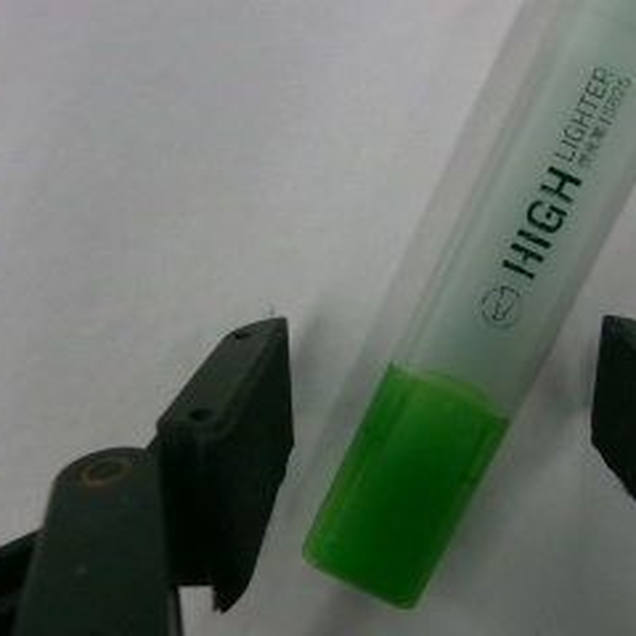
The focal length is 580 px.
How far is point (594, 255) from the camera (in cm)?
10.4
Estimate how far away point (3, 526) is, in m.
0.12
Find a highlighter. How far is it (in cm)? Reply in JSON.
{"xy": [610, 70], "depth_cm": 9.5}
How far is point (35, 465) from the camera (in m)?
0.12
